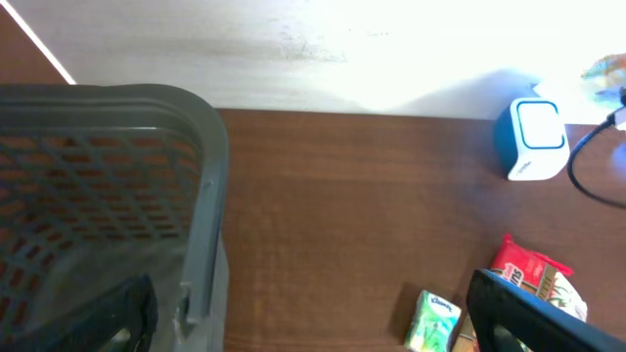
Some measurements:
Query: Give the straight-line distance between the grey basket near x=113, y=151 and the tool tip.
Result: 257mm
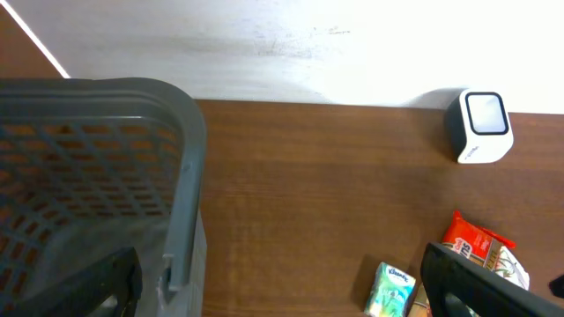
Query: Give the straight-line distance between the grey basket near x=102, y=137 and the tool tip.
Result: 262mm
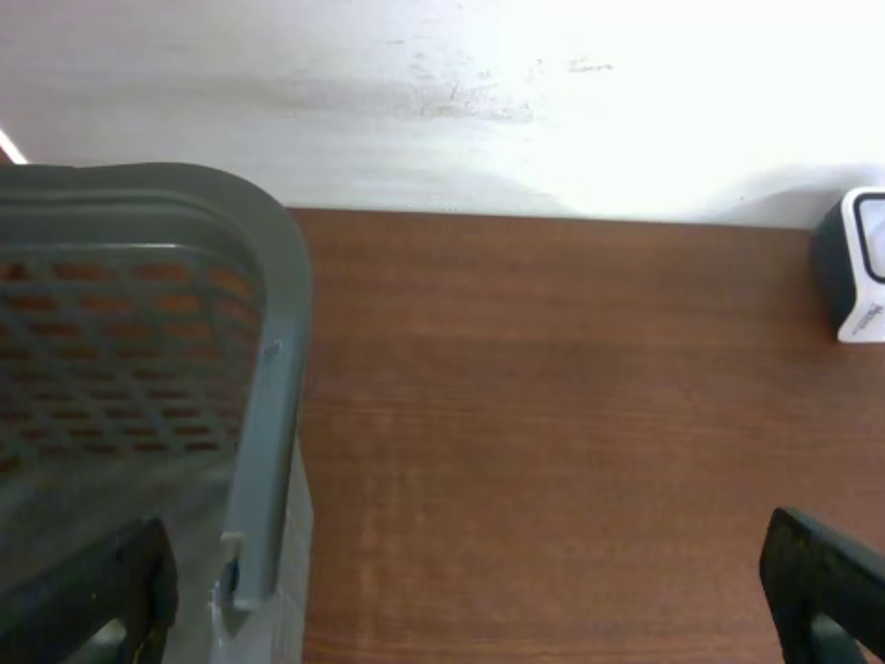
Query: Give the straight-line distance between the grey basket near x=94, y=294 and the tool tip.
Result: 268mm
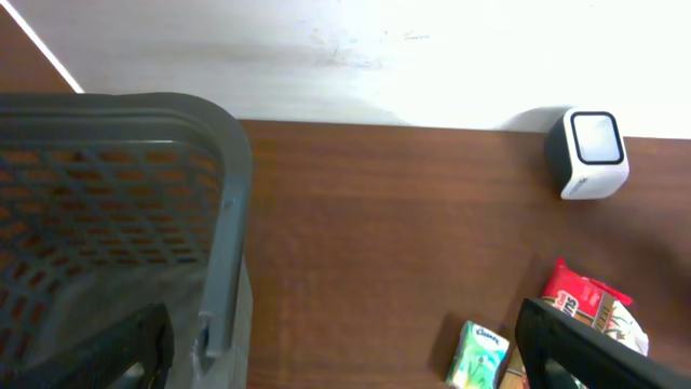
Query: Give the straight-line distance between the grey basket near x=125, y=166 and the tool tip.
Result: 258mm
